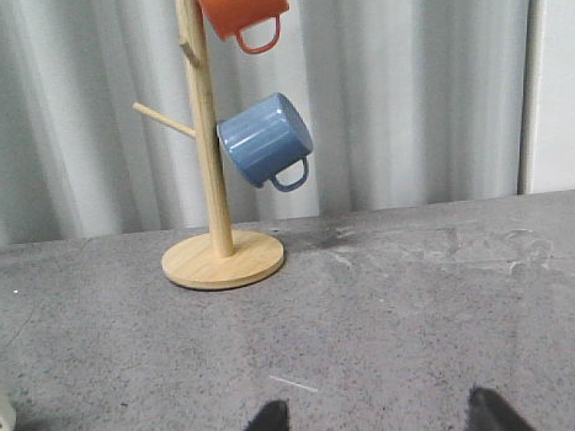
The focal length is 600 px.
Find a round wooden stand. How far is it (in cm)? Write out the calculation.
Pixel: (192, 265)
Endpoints: (163, 267), (283, 253)
Span in the image = √((283 - 163)² + (267 - 253)²) = 121 px
Real span ≈ 12.3 cm
Depth = focal length · real span / span in the image = 600 · 12.3 / 121 = 61.0 cm
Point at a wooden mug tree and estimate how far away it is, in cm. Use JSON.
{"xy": [222, 259], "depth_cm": 64.1}
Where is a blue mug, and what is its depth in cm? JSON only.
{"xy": [266, 138], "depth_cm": 56.7}
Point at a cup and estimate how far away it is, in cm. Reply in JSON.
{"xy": [227, 17], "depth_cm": 50.1}
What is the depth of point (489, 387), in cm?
44.2
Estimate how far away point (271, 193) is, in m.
0.785
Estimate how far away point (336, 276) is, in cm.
62.3
